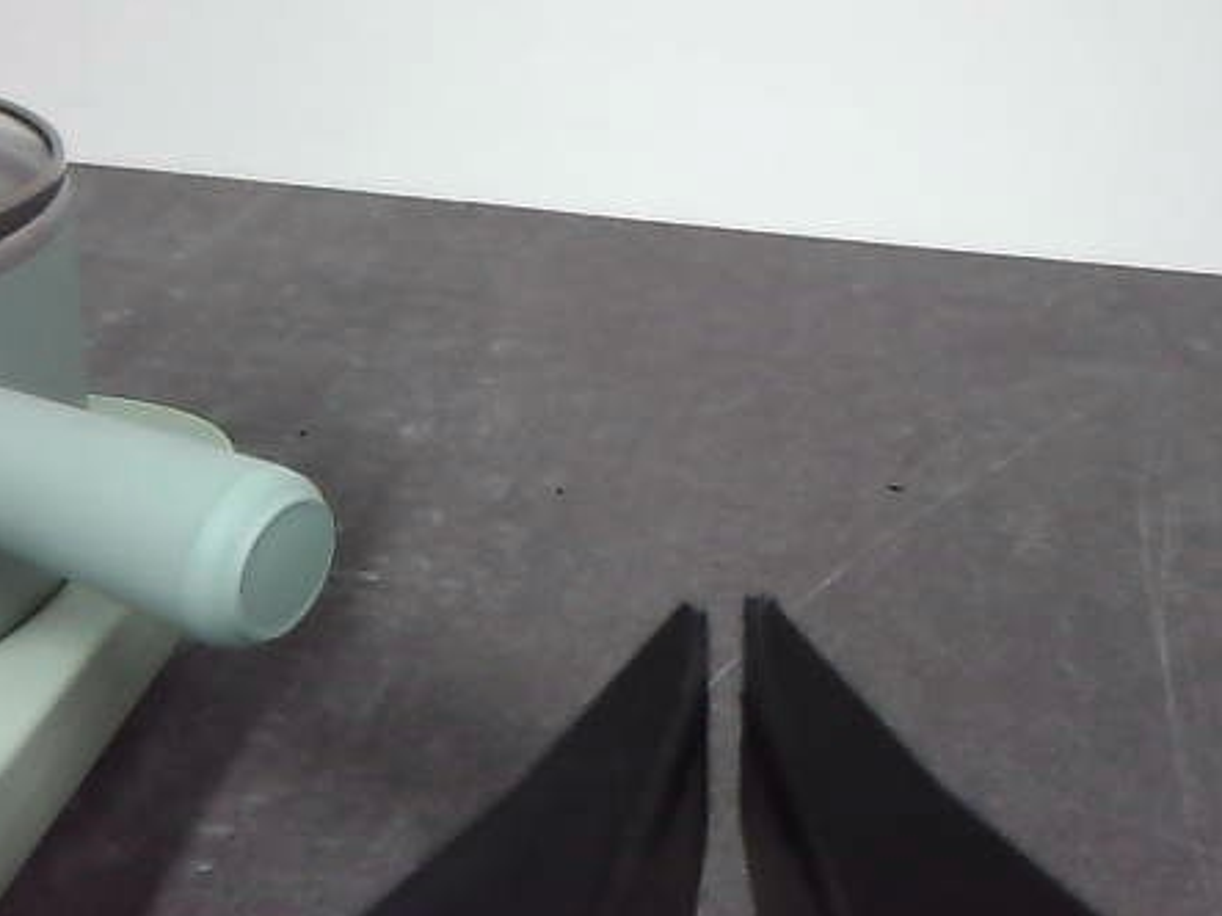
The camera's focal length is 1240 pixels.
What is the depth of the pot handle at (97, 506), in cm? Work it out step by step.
Real span: about 2.9 cm
Edge pixels: (75, 578), (124, 420)
Span in pixels = sqrt((124 - 75)^2 + (578 - 420)^2) = 165 px
Depth = focal length * real span / span in pixels = 1240 * 2.9 / 165 = 21.8 cm
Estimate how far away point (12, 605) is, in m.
0.26
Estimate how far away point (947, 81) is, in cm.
69.8
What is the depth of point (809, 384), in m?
0.55
